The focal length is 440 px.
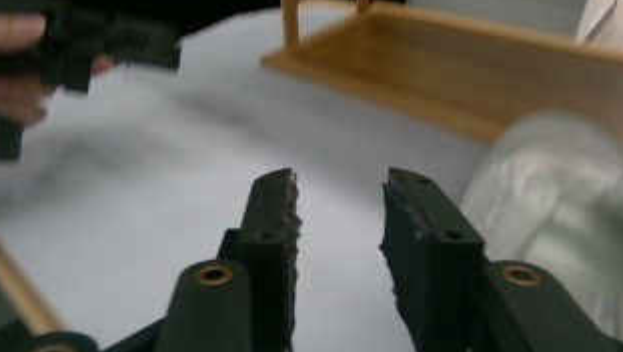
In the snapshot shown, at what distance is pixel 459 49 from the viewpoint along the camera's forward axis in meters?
0.487

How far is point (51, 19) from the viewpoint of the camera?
260mm

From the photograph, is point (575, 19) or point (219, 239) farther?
point (575, 19)

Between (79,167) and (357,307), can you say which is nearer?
(357,307)

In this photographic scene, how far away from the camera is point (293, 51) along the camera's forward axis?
0.500 m

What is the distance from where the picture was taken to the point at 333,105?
16.30 inches

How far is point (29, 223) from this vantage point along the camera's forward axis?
0.313 metres

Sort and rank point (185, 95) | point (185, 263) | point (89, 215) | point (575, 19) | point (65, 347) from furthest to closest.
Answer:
point (575, 19), point (185, 95), point (89, 215), point (185, 263), point (65, 347)

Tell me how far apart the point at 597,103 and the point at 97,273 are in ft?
1.380

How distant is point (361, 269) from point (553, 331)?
0.207m

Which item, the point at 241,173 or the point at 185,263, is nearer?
the point at 185,263

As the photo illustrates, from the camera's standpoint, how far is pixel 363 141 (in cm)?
36.6

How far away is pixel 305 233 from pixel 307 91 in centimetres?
19.7

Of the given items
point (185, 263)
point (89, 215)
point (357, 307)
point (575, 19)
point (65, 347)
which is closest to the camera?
point (65, 347)

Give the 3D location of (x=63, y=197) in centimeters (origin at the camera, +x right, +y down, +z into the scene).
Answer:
(-19.3, 1.6, 33.2)

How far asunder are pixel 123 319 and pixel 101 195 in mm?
122

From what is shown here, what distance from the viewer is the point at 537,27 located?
5.623 feet

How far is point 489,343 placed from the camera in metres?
0.069

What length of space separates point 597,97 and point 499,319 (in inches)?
16.07

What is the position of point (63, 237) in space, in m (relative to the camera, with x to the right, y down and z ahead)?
(-0.173, 0.043, 0.298)

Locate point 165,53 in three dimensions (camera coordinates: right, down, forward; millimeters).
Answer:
(-99, -83, 293)

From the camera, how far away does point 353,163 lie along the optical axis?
343mm

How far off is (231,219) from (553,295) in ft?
0.834
